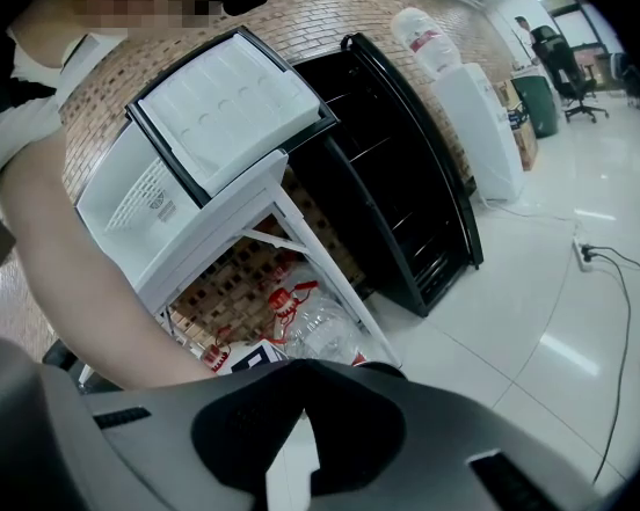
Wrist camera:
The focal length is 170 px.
From the lens, the surface at (386, 349) is about 50 cm away.
From the lens, the surface at (402, 318) is about 72 cm away.
From the lens, the surface at (311, 296) is about 50 cm away.
From the lens, the surface at (285, 217) is about 36 cm away.
From the lens, the surface at (449, 155) is about 52 cm away.
From the lens, the surface at (422, 377) is about 46 cm away.
The direct distance between the surface at (386, 349) and the surface at (285, 217) works out to 49 cm.
The distance separating the surface at (311, 296) and the surface at (449, 155) is roughly 68 cm.
